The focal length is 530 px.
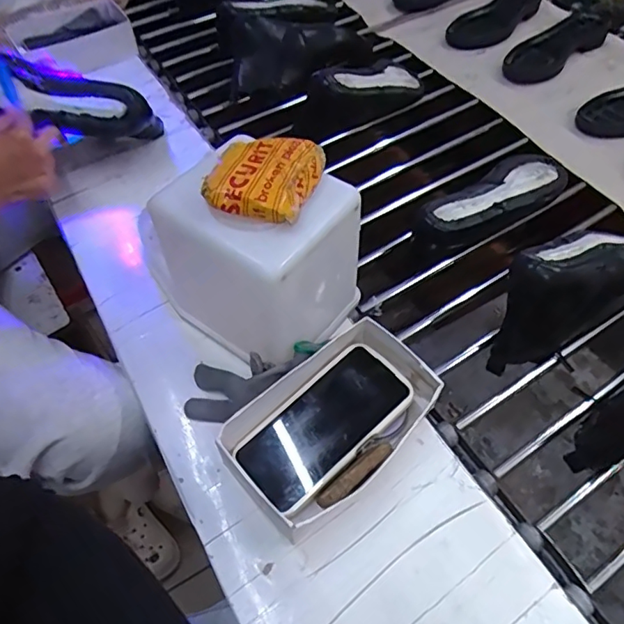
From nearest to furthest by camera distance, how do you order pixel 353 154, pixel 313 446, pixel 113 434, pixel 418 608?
pixel 418 608 → pixel 313 446 → pixel 113 434 → pixel 353 154

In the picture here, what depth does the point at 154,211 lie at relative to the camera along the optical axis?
49.5 cm

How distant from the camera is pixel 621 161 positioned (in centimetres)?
79.3

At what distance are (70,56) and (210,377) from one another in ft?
2.313

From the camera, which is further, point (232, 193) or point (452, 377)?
point (452, 377)

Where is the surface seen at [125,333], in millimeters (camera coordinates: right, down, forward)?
(-207, 23, 587)

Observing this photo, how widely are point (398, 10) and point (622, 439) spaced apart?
3.325 ft

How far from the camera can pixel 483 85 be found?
933mm

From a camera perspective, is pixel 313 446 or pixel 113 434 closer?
pixel 313 446

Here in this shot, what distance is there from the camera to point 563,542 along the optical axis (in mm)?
634

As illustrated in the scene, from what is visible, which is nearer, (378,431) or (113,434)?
(378,431)

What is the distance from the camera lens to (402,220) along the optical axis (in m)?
0.733

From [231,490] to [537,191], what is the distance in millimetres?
523

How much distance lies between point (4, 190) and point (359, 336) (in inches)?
16.63

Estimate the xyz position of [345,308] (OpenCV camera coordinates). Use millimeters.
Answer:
(37, -4, 573)

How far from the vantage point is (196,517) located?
463mm

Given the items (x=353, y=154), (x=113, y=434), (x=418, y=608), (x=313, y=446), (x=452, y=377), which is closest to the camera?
(x=418, y=608)

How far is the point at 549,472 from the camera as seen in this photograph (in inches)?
27.04

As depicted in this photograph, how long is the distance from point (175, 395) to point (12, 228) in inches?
21.03

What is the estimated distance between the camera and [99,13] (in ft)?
3.382

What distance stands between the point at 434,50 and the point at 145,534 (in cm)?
115.1

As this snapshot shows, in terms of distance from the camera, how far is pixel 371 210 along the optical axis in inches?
29.31

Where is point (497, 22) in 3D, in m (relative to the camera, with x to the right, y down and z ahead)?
(0.365, -0.569, 1.044)
